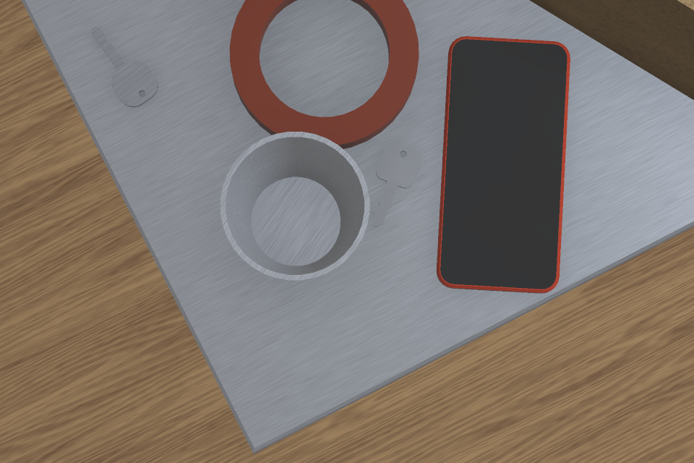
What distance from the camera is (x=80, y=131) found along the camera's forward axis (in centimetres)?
257.0

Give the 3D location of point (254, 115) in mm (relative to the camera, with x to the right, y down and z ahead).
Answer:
(-54, -67, 1813)

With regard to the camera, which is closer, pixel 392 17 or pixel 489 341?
pixel 392 17

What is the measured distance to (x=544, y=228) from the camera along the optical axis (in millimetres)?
1823

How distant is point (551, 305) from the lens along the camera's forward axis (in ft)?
8.40

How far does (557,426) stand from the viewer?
2.55m

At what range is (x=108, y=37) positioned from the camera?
1.84 m

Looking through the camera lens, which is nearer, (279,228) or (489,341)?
(279,228)

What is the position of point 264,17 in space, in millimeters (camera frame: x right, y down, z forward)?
(-48, -124, 1817)

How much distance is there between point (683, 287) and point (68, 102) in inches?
20.74

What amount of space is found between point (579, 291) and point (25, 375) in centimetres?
45.7

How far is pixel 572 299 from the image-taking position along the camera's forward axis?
2.56 m

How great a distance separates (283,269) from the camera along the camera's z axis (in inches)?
69.90

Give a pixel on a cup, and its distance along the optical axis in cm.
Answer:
(295, 205), 182.7 cm

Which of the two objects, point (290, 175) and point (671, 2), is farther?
point (290, 175)

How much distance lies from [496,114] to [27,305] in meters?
0.82

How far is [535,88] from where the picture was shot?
1.83 meters

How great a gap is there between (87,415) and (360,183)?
33.63 inches
